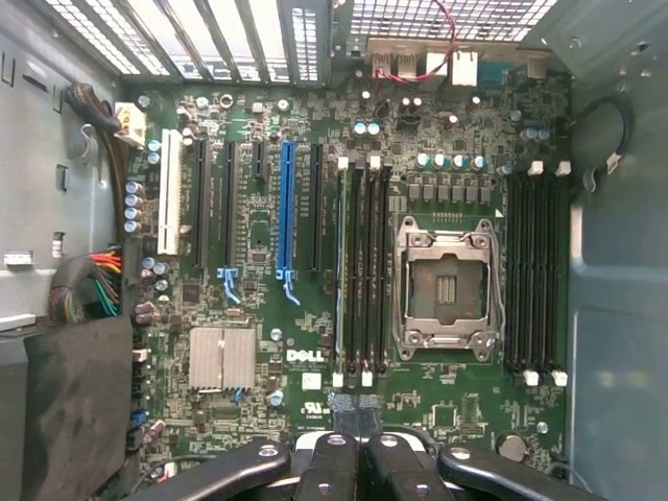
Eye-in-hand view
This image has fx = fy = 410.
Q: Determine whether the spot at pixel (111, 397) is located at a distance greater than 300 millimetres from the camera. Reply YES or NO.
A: NO
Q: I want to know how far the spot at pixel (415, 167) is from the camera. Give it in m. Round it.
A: 0.30 metres
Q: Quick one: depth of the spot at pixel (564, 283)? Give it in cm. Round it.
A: 30 centimetres
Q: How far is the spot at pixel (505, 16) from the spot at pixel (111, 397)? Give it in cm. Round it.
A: 33 centimetres
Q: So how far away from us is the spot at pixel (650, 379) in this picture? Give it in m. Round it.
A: 0.23 metres
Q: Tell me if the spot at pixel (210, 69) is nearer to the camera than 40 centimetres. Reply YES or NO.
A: YES
